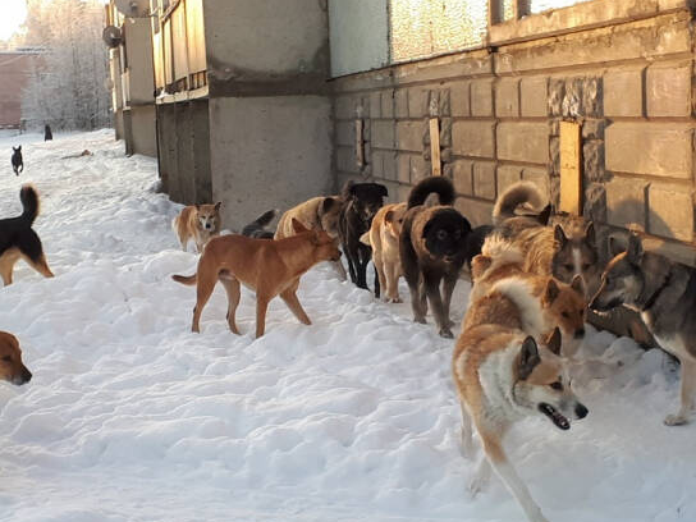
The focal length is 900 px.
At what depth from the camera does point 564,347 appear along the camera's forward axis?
5.70 metres

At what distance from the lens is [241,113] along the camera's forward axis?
1423 cm

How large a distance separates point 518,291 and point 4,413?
3.58 m

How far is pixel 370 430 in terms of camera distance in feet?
17.8

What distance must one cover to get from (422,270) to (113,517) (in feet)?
13.4

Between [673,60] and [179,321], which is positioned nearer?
[673,60]

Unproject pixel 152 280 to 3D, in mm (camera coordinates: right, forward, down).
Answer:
(-2078, 9613, 211)

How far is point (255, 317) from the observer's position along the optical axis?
28.8 feet

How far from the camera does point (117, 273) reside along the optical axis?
9.62 metres

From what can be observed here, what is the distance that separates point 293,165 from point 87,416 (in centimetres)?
889

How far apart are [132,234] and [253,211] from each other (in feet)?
7.29

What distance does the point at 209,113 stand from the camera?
1425 centimetres

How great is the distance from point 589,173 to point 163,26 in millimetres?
15726

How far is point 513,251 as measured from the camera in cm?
663

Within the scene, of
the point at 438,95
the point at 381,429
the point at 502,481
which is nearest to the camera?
the point at 502,481

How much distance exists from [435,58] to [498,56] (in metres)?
1.76

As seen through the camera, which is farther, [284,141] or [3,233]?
[284,141]

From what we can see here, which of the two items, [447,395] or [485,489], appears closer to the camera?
[485,489]

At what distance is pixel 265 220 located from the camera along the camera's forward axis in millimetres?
11742

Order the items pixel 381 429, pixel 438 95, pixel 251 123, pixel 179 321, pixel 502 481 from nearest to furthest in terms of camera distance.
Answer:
pixel 502 481, pixel 381 429, pixel 179 321, pixel 438 95, pixel 251 123

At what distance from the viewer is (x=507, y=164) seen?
866cm

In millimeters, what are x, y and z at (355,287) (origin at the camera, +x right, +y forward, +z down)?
(77, 9843, 286)

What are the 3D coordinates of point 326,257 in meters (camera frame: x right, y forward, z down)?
(-0.18, 7.81, -0.03)
